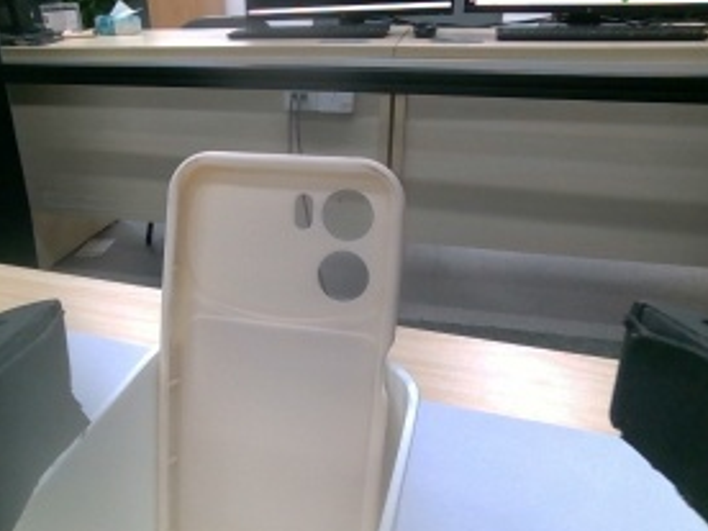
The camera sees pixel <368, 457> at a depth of 20.1 cm.
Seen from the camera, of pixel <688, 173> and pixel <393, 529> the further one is pixel <688, 173>.
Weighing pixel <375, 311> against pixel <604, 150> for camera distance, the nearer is pixel <375, 311>.
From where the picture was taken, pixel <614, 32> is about 133.8 cm away.
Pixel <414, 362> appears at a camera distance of 38.0 cm.
